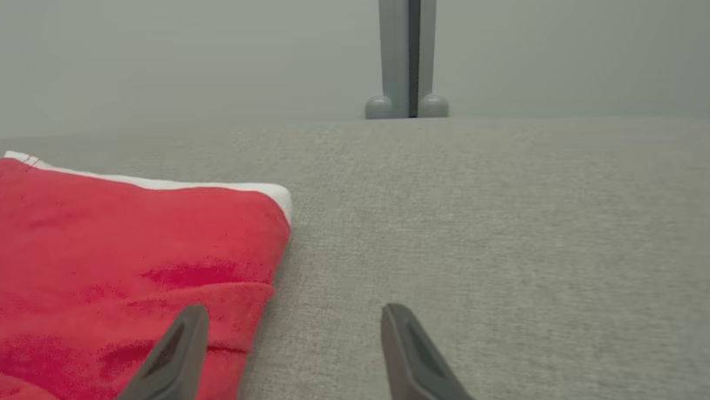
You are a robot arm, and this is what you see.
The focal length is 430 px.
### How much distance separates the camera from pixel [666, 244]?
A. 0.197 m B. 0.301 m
A. 0.197 m

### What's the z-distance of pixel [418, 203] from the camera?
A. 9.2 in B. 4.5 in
A. 9.2 in

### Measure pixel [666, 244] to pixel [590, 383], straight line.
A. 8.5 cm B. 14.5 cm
A. 8.5 cm

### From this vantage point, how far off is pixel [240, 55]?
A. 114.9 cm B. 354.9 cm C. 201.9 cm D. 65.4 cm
D. 65.4 cm

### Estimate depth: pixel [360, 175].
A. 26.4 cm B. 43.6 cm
A. 26.4 cm

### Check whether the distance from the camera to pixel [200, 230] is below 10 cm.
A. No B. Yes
A. No

